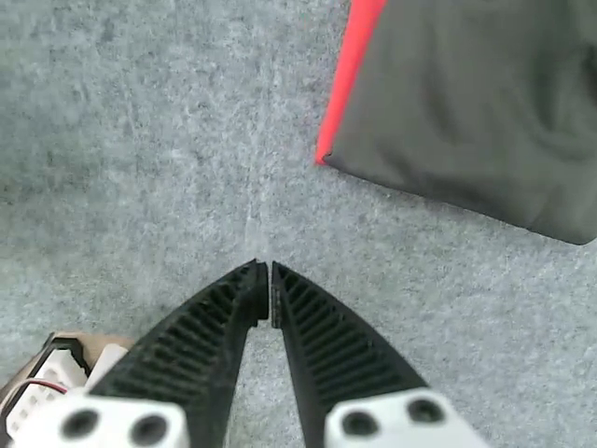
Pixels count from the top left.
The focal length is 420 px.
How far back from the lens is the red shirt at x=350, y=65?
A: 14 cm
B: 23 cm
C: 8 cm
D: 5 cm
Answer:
B
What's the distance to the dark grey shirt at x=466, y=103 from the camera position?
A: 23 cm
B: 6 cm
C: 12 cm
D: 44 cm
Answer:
A
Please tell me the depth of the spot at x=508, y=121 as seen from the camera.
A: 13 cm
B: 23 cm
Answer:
B
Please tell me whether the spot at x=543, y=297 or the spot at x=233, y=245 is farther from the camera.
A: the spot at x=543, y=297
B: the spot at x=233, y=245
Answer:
A
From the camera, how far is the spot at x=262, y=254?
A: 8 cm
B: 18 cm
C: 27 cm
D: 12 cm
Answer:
C
